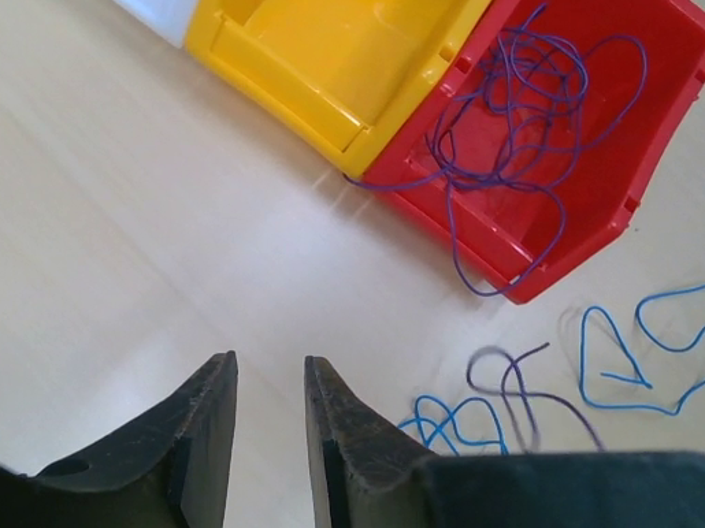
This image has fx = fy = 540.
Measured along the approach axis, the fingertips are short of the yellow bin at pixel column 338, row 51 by 10 inches.
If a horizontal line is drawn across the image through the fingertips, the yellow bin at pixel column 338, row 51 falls above it.
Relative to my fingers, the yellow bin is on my right.
